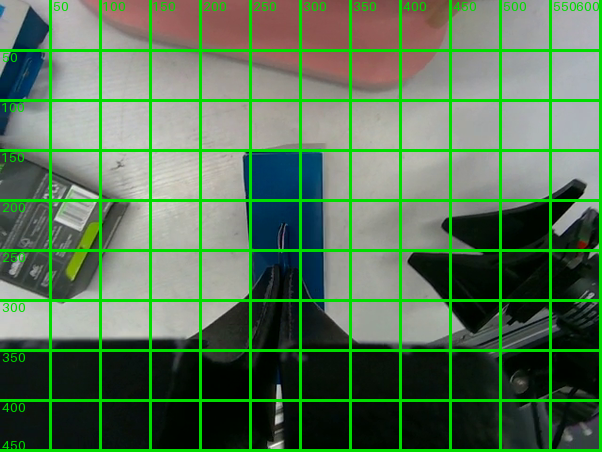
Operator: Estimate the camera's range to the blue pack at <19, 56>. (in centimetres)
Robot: 31.6cm.
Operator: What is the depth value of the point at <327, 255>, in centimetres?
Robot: 40.7cm.
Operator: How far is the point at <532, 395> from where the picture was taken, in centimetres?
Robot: 45.9cm.
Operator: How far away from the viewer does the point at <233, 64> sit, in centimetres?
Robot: 37.8cm.
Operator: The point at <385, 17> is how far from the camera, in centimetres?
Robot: 38.3cm.
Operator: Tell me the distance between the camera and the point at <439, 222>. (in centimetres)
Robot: 43.6cm.
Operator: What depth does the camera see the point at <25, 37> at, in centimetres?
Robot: 31.5cm.
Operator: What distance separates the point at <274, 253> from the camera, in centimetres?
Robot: 16.1cm.
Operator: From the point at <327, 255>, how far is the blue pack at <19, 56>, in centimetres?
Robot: 33.8cm.
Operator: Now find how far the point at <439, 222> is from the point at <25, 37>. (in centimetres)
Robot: 44.8cm.
